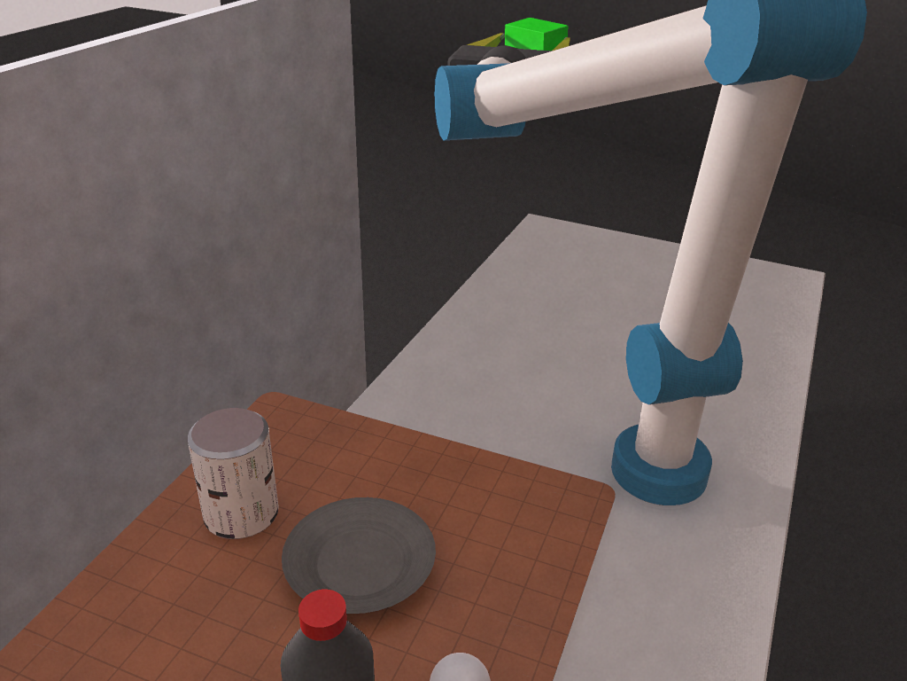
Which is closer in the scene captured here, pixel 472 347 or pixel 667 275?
pixel 472 347

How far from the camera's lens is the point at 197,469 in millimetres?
762

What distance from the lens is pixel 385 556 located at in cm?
78.2

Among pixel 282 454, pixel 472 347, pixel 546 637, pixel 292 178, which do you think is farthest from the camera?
pixel 292 178

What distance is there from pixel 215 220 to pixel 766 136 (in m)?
0.852

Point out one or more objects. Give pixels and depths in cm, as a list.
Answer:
- plate [360, 552]: 78.5 cm
- box [535, 34]: 109.9 cm

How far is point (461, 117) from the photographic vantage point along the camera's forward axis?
0.872 m

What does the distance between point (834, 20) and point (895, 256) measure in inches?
101.06

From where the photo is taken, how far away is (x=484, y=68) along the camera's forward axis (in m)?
0.880

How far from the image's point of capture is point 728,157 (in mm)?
653

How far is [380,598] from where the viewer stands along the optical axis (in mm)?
731

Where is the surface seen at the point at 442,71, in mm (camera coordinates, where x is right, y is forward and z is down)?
(-12, 882, -289)

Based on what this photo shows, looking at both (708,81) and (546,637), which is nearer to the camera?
(708,81)

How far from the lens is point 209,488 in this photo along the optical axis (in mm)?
764

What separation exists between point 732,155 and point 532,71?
0.763 ft

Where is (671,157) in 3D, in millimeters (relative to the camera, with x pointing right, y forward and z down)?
(945, 3552, -791)

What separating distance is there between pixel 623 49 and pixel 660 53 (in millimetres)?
42

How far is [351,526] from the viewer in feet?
2.658
